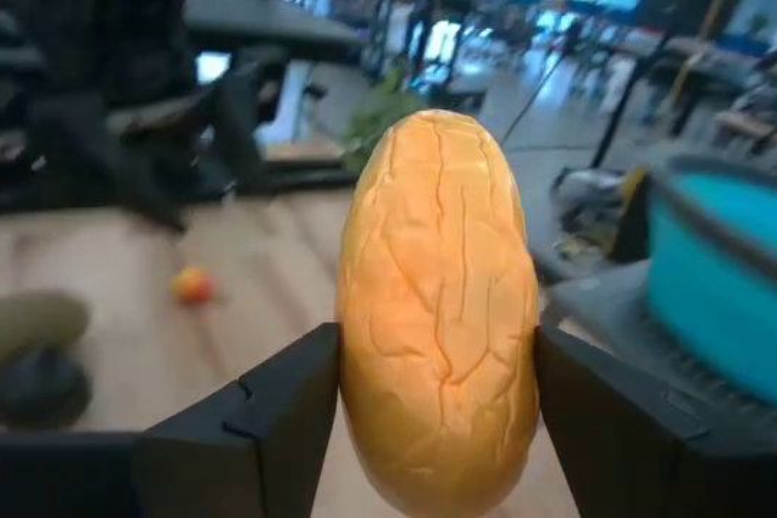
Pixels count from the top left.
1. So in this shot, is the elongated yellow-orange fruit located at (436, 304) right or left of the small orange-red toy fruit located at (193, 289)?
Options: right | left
right
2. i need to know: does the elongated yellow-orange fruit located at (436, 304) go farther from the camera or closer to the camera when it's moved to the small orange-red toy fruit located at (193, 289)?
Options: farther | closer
farther
